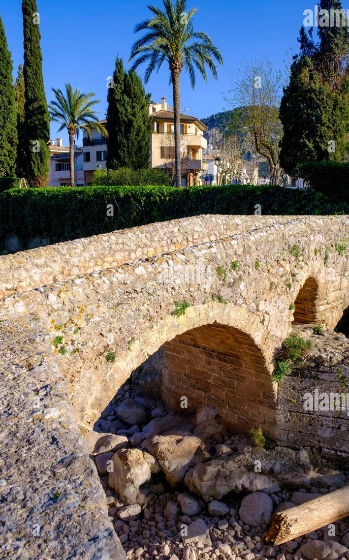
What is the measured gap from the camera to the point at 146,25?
69.0ft

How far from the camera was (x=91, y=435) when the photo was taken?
8845 mm

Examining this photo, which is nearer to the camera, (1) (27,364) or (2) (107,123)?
(1) (27,364)

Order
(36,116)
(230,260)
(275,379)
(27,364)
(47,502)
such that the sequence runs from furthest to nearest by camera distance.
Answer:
(36,116)
(275,379)
(230,260)
(27,364)
(47,502)

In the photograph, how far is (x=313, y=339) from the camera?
26.6 feet

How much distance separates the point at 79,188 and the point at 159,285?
58.8ft

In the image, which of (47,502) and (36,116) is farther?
(36,116)

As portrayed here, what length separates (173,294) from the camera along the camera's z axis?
5550 mm

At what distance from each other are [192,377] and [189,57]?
60.2 feet

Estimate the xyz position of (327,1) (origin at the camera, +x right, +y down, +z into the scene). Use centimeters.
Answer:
(1015, -1851, 3026)

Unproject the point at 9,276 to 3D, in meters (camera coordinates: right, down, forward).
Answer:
(-2.07, -0.04, 5.67)

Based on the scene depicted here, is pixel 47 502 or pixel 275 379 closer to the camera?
pixel 47 502

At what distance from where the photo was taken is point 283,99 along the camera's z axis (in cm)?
2079

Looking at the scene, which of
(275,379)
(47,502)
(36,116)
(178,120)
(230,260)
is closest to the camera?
(47,502)

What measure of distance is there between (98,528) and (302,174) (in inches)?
581

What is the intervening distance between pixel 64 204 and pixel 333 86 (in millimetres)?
14390

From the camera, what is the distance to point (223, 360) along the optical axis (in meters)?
8.23

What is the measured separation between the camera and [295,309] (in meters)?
9.44

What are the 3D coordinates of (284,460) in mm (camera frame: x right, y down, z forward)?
(1931, 3174, 7704)

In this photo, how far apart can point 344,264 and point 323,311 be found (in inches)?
45.5

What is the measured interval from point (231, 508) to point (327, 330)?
377 centimetres

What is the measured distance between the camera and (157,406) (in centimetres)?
1023

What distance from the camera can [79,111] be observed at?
31.8 m
